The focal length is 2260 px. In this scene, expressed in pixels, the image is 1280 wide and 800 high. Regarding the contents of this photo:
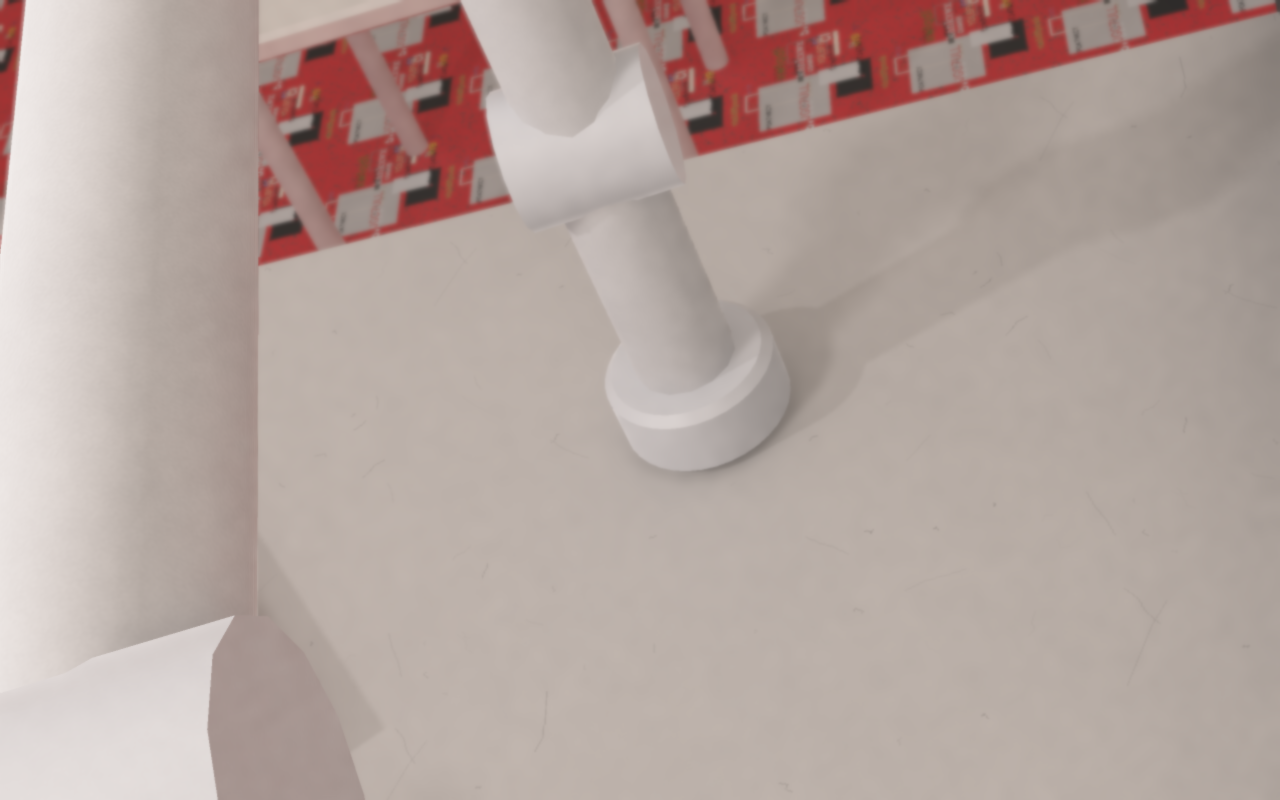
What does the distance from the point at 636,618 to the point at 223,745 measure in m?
0.621

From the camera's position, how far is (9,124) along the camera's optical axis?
3.088m

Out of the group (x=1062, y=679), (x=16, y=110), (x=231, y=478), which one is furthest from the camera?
(x=1062, y=679)

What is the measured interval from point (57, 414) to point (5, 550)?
0.024 m

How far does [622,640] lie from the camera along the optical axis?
0.908m

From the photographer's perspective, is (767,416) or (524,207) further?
(767,416)

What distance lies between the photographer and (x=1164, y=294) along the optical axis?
0.941m

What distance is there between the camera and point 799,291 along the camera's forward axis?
101.5 centimetres

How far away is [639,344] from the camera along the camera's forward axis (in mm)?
927

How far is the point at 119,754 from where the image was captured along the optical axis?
0.295m

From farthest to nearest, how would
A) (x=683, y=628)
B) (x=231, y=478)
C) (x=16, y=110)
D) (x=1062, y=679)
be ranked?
(x=683, y=628) > (x=1062, y=679) > (x=16, y=110) > (x=231, y=478)

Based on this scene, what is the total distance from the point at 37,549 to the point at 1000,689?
0.554 m

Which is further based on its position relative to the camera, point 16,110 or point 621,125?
point 621,125

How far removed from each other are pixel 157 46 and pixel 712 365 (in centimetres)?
55.3

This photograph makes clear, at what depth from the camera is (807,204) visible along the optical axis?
105.4cm

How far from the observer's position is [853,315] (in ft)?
3.258

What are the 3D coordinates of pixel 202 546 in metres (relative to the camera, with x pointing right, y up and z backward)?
(-0.065, -0.022, -0.338)

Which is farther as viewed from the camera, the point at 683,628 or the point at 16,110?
the point at 683,628

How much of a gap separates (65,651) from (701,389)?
63.3 centimetres

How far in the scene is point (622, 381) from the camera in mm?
960

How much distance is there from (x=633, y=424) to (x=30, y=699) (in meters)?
0.643

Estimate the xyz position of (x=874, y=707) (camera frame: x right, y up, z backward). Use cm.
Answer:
(8.8, -11.5, -84.5)

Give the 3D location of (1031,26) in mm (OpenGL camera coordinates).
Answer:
(435, 415, -2512)
